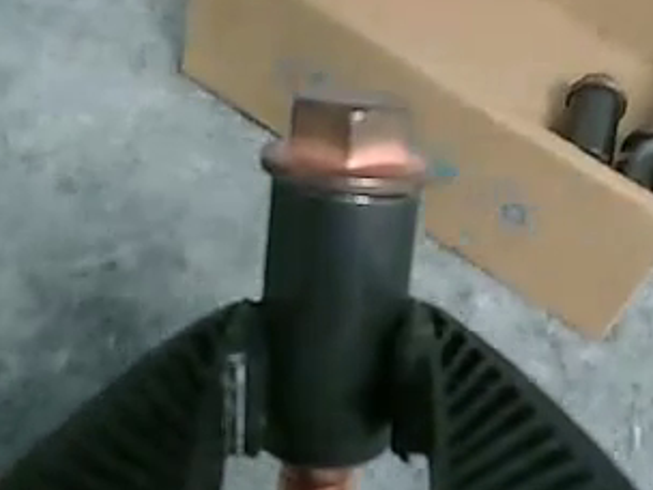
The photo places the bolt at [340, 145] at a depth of 0.10 m.
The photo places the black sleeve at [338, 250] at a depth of 0.11 m.
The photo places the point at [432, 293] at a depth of 0.27 m.
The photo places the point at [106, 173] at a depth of 0.27 m.
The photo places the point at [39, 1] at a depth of 0.31 m.
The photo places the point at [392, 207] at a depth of 0.11 m.
